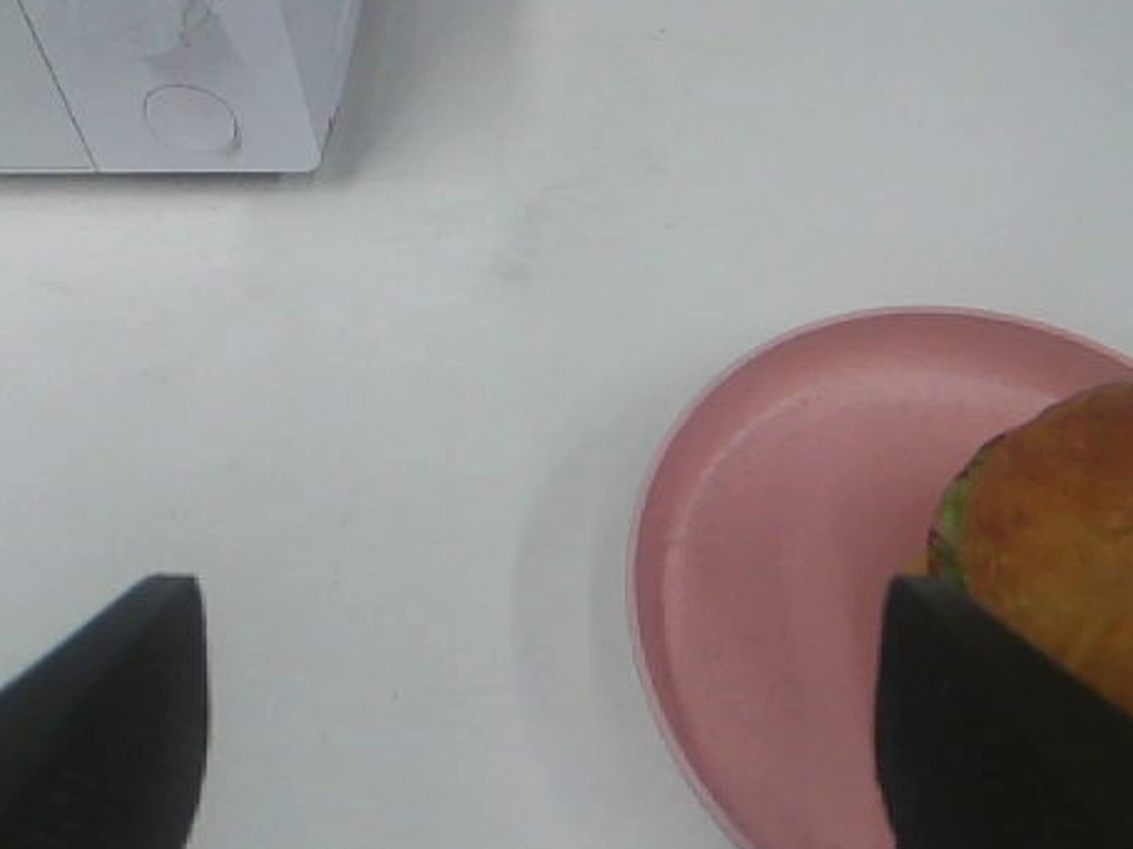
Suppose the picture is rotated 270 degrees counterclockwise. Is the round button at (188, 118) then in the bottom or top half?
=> top
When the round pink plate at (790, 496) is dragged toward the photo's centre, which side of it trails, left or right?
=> right
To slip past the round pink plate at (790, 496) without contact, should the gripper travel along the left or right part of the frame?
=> left
